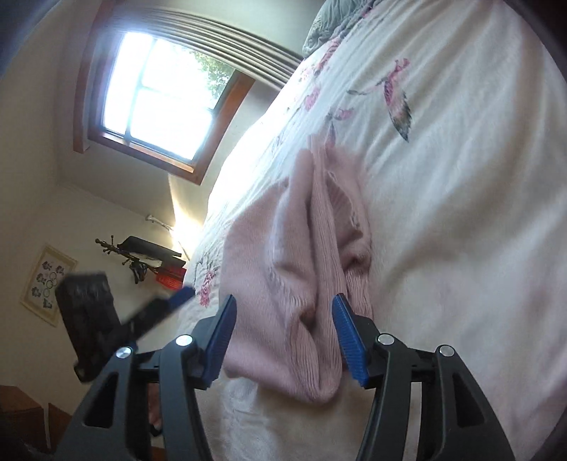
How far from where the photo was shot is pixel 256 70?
1.288 m

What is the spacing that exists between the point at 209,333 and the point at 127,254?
100.41 inches

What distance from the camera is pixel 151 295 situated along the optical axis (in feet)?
7.223

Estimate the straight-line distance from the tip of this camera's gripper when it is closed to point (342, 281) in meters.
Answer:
0.062

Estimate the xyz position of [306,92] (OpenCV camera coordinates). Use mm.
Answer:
(63, -422, 510)

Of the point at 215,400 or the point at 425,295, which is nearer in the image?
the point at 425,295

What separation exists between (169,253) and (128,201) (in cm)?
119.1

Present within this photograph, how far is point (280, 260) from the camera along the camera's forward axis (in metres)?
0.186

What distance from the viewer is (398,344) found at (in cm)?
7.1

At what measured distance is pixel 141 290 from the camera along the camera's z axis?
7.043ft

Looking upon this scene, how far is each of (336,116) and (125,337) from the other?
0.358 m

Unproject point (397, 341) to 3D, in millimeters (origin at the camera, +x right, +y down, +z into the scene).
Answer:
(46, 40, 73)

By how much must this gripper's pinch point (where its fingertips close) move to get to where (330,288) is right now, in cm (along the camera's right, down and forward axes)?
(3.7, 0.1, 4.1)

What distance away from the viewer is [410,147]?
159 millimetres

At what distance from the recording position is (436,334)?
10.0 centimetres

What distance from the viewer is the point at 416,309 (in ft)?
0.390

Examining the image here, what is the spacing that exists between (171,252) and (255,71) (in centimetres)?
194.6

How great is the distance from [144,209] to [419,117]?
3201mm

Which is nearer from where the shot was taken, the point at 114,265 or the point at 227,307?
the point at 227,307

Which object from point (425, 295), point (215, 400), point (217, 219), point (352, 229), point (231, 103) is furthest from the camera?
point (231, 103)

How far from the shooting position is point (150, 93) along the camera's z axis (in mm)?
1520

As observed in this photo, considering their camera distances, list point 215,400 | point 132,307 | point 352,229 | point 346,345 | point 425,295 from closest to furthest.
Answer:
point 346,345
point 425,295
point 352,229
point 215,400
point 132,307

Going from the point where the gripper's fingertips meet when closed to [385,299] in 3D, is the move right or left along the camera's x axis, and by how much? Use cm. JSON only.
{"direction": "right", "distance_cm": 7.3}

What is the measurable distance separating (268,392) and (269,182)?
0.419m

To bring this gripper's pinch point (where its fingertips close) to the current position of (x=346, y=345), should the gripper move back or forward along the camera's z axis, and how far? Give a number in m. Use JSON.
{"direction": "back", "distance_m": 0.036}

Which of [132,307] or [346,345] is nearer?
[346,345]

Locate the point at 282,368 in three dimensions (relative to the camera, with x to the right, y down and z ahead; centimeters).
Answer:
(-0.1, 10.4, 15.6)
